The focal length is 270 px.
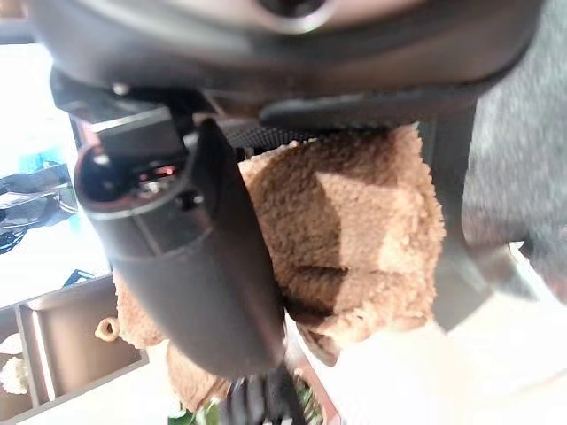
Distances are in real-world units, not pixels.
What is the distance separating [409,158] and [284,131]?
32 mm

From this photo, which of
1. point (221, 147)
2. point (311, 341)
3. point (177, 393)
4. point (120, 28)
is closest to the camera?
point (120, 28)

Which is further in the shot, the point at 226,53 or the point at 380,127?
the point at 380,127

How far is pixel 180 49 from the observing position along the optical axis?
4.5cm

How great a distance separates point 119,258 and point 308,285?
0.170 feet

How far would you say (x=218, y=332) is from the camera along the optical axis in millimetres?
79

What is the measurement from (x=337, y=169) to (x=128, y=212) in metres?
0.049

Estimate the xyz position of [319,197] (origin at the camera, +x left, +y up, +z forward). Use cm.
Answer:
(-1.0, 0.6, 7.4)

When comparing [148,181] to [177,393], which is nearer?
[148,181]

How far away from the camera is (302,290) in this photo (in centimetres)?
8.4

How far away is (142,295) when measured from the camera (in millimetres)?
70

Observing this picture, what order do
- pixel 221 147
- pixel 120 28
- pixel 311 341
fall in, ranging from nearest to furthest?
pixel 120 28
pixel 221 147
pixel 311 341

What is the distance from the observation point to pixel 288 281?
3.44 inches

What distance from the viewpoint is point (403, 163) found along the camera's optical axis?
66 millimetres

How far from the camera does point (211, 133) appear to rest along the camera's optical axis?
0.060 metres

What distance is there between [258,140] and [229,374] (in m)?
0.079

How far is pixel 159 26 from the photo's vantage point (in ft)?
0.138

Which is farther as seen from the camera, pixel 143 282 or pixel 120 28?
pixel 143 282

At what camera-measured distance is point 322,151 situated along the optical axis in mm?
71

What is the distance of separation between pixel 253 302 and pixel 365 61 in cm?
6.4

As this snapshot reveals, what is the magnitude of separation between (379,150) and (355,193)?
0.039ft

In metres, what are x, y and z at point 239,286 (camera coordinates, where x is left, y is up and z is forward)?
(0.012, -0.018, 0.072)

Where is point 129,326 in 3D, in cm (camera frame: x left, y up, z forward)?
(8.2, -5.8, 14.5)
